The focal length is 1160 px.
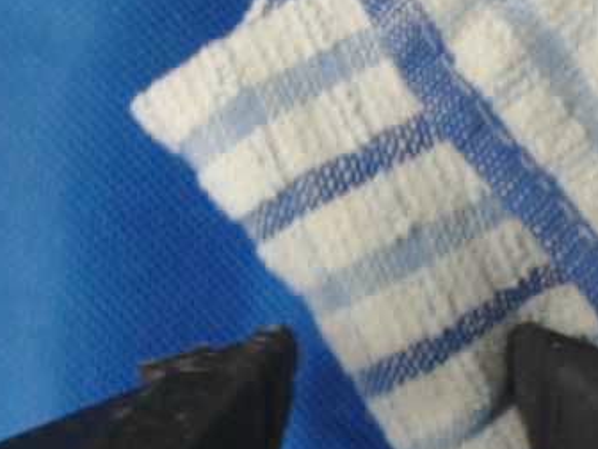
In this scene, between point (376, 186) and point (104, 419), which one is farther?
point (376, 186)

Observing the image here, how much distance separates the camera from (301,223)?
160 millimetres

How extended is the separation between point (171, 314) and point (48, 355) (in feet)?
0.059

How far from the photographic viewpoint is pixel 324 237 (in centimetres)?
16.0

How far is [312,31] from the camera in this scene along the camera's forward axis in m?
0.160

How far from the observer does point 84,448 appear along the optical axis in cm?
10.0

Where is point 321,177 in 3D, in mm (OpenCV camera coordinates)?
(3, -6, 160)

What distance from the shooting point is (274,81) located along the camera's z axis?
16.0 centimetres

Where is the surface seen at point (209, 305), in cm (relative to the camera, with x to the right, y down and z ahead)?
(-1.3, 1.1, 16.3)

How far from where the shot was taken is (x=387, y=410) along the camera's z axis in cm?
16.2

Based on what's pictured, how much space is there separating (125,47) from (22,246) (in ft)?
0.102

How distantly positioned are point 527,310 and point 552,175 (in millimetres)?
19

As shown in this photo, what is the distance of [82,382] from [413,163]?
56mm

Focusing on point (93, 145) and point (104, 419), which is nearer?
point (104, 419)

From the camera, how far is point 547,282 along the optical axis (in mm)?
161

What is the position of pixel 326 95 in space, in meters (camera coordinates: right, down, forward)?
(0.004, -0.018, 0.160)

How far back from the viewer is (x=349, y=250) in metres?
0.160

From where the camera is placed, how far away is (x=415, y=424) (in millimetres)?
163

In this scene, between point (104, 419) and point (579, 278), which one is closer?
point (104, 419)

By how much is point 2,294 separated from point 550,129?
0.079 metres

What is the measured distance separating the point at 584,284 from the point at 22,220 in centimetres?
7.9
